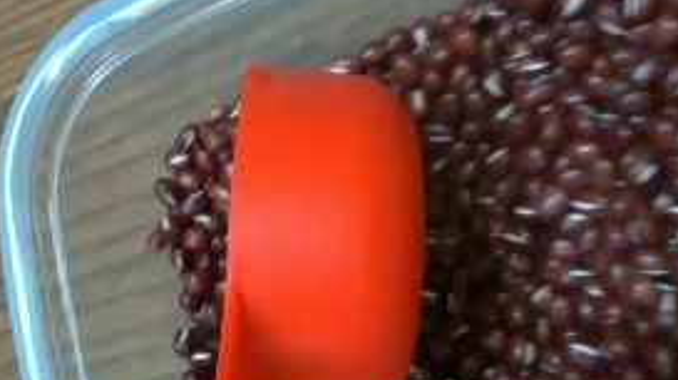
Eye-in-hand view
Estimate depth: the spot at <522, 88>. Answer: The camera is 17.2 centimeters from the spot at <522, 88>.
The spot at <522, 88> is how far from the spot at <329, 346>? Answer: That's roughly 8.1 centimeters.
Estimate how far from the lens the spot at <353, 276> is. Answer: 11.5 centimeters, roughly.
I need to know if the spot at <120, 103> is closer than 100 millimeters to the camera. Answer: No.
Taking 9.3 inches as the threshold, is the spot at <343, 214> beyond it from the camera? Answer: No.
